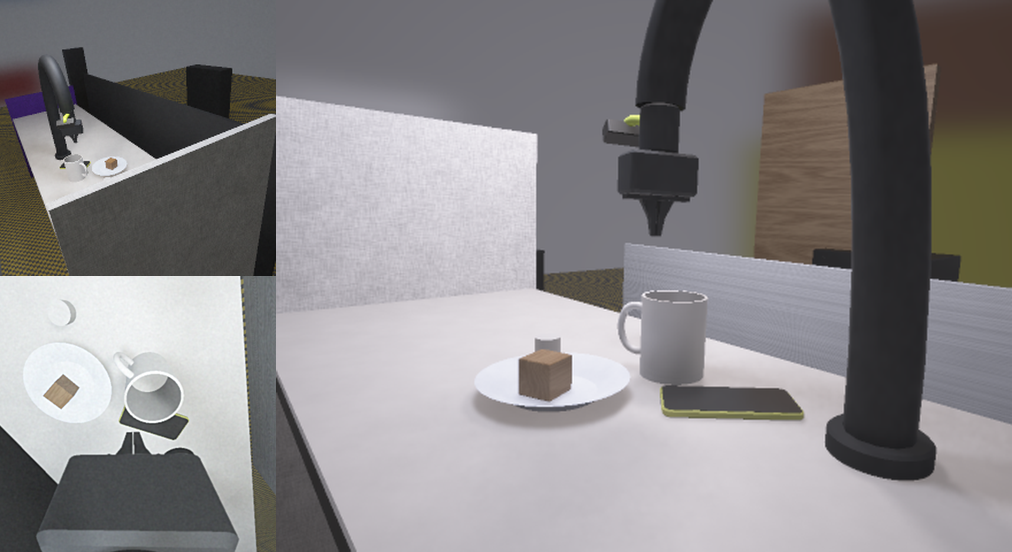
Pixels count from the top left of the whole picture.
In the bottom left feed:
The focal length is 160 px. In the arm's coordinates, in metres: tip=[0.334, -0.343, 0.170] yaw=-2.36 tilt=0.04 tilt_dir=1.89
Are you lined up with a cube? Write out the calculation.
Cube: pixel (61, 391)
Going straight down, the gripper lands at: (133, 372)
Error right in the image ≈ -0.132 m
Error up in the image ≈ -0.017 m
Image right, in the arm's axes = (cos(yaw), sin(yaw)) = (cos(-2.36), sin(-2.36)) = (-0.710, -0.704)
Image up, in the arm's axes = (-sin(yaw), cos(yaw)) = (0.704, -0.710)
Move = error right × image right + error up × image up = -0.132 × (-0.710, -0.704) + (-0.017) × (0.704, -0.710) = (0.082, 0.105) m
Goal = tip + move = (0.334, -0.343) + (0.082, 0.105) = (0.416, -0.238) m
Length of the move = √(0.082² + 0.105²) = 0.133 m
Lined up (within 0.02 m)? 0.133 ≥ 0.02, so no
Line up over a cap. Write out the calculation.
Cap: pixel (61, 312)
Going straight down, the gripper lands at: (133, 372)
Error right in the image ≈ -0.108 m
Error up in the image ≈ 0.110 m
Image right, in the arm's axes = (cos(yaw), sin(yaw)) = (cos(-2.36), sin(-2.36)) = (-0.710, -0.704)
Image up, in the arm's axes = (-sin(yaw), cos(yaw)) = (0.704, -0.710)
Move = error right × image right + error up × image up = -0.108 × (-0.710, -0.704) + 0.110 × (0.704, -0.710) = (0.154, -0.002) m
Goal = tip + move = (0.334, -0.343) + (0.154, -0.002) = (0.488, -0.345) m
Length of the move = √(0.154² + (-0.002)²) = 0.154 m
Lined up to begin with (within 0.02 m)? 0.154 ≥ 0.02, so no
